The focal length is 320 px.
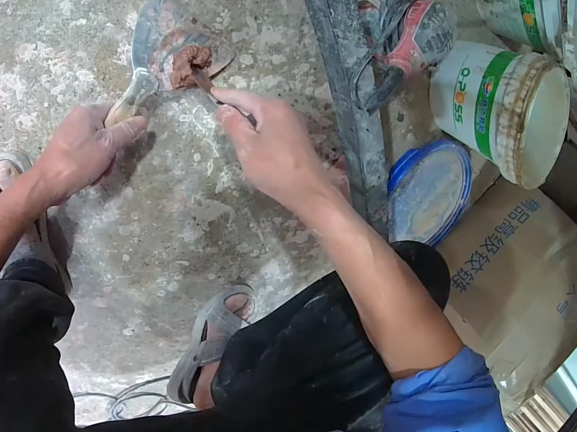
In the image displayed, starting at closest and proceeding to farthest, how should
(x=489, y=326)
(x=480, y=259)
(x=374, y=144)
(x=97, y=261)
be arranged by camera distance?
1. (x=374, y=144)
2. (x=97, y=261)
3. (x=489, y=326)
4. (x=480, y=259)

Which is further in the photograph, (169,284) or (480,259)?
(480,259)

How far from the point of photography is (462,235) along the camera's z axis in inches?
27.92

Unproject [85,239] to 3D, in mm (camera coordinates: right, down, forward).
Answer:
(-280, 28, 381)

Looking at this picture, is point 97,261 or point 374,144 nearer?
point 374,144

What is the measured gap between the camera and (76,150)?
217mm

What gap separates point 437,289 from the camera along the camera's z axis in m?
0.357

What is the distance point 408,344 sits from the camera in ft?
0.858

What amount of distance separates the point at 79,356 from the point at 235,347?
0.330 meters

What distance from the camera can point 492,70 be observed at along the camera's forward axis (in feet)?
1.261

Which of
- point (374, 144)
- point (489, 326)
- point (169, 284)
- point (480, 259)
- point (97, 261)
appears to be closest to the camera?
point (374, 144)

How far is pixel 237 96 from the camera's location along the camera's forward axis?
0.290 meters

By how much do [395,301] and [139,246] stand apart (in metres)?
0.350

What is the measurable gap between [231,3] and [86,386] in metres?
0.782

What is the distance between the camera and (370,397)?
31.3 centimetres

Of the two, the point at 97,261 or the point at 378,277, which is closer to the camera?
the point at 378,277

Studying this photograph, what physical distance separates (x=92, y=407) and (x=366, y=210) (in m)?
0.781

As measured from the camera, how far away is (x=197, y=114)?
0.371 metres

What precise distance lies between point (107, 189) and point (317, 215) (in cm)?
27.2

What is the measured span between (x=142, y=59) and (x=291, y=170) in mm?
197

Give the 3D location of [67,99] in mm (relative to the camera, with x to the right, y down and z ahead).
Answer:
(-241, -142, 283)

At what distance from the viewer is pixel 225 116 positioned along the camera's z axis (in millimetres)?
293

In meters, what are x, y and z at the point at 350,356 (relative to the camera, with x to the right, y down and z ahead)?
(0.074, 0.154, 0.331)
